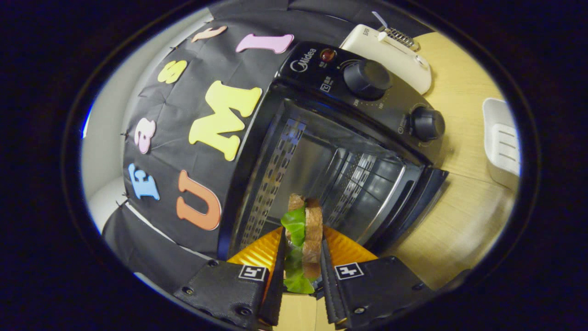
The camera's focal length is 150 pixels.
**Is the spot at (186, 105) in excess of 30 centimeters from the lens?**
Yes

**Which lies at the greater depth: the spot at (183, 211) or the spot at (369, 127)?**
The spot at (183, 211)

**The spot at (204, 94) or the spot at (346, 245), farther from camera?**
The spot at (204, 94)

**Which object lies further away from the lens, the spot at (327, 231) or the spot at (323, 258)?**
The spot at (327, 231)

